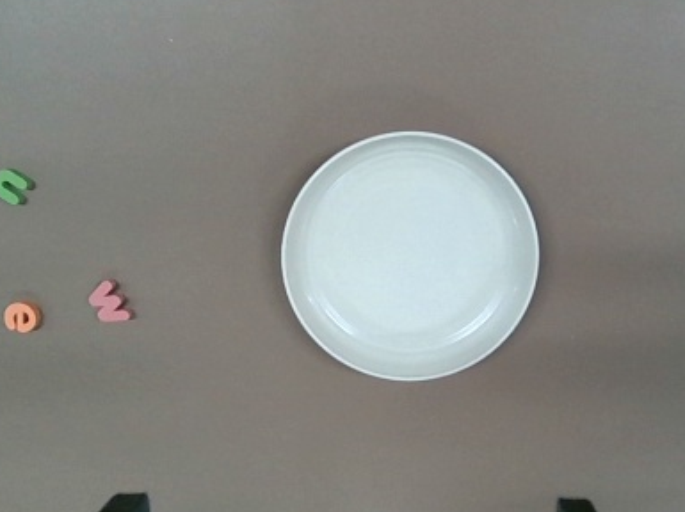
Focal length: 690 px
I need to know: is the spot at pixel <182, 340> over 20 cm from the camera? -> Yes.
How far is it from the beige plate at <410, 256> over to the spot at pixel <185, 477>? -> 28.1 cm.
Please report the distance between the lens and the beige plate at <410, 256>. -> 54.9 cm.
Guess how far the spot at pixel <461, 287> is from the lens. -> 55.2 cm.
What's the distance to the spot at pixel <185, 477> from the camera position? -> 61.6 cm.
